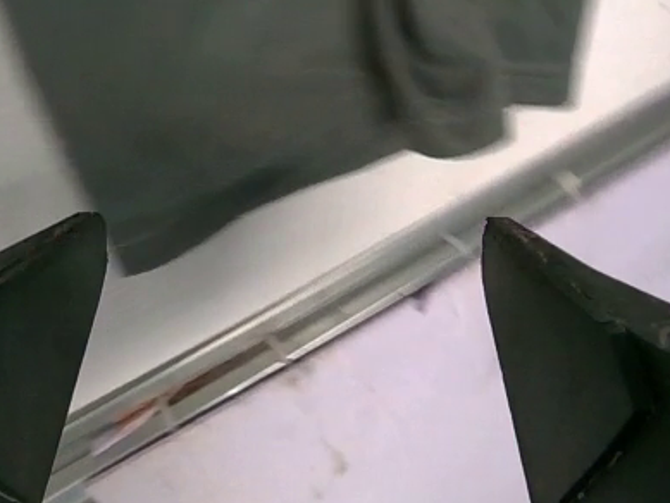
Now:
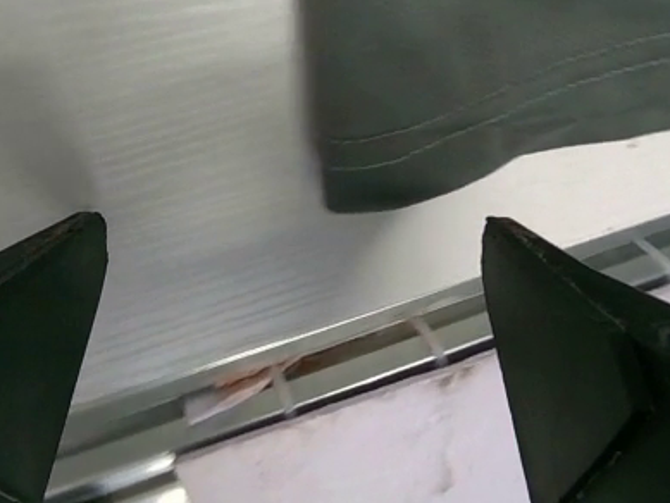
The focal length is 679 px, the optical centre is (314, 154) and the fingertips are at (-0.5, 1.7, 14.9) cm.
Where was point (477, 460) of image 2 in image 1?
[360, 441]
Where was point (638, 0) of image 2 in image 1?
[308, 81]
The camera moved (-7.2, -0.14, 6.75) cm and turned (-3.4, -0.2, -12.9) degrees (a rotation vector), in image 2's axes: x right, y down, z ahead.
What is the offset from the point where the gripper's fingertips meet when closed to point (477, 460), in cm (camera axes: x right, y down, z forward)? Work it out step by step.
Match in image 1: (360, 441)
Lens distortion: small
Without the rotation = (360, 441) rotated by (3.4, 0.2, 12.9) degrees = (302, 398)
Parallax in x = 302 - 477 = -175 px
Pixels from centre = 302 - 314 = -12 px
Depth = (focal length * move right - pixels from centre * move ahead) / parallax = (679 * (-7.2) - (-12) * 6.75) / (-175) = (-4888.8 - (-81)) / (-175) = -4807.8 / (-175) = 27.5 cm
Right of the camera = (x - centre x) * depth / focal length = (477 - 314) * 27.5 / 679 = 6.6 cm
Down from the camera = (y - centre y) * depth / focal length = (460 - 154) * 27.5 / 679 = 12.4 cm
From the fingertips = (right, down, depth) - fingertips = (6.6, 12.4, 27.5) - (-0.5, 1.7, 14.9) = (7.1, 10.7, 12.6) cm
Between the fingers? no
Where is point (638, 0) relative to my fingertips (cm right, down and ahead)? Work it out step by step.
Match in image 1: (308, 81)
Lens distortion: small
Without the rotation = (308, 81) rotated by (3.4, 0.2, 12.9) degrees = (331, 41)
Parallax in x = 331 - 638 = -307 px
Pixels from centre = 331 - 314 = 17 px
Depth = (focal length * move right - pixels from centre * move ahead) / parallax = (679 * (-7.2) - 17 * 6.75) / (-307) = (-4888.8 - 114.75) / (-307) = -5003.55 / (-307) = 16.3 cm
Right of the camera = (x - centre x) * depth / focal length = (638 - 314) * 16.3 / 679 = 7.8 cm
Down from the camera = (y - centre y) * depth / focal length = (0 - 154) * 16.3 / 679 = -3.7 cm
From the fingertips = (right, down, depth) - fingertips = (7.8, -3.7, 16.3) - (-0.5, 1.7, 14.9) = (8.3, -5.4, 1.4) cm
Between the fingers? no
